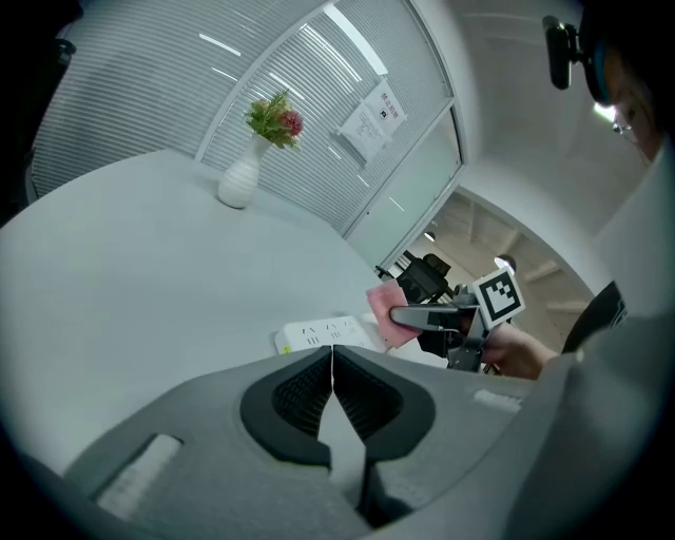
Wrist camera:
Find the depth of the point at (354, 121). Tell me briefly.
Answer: I'd estimate 74.1 cm.
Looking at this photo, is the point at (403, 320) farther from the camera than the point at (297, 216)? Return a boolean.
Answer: False
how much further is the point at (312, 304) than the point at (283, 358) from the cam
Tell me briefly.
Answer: 20.2 cm, approximately.
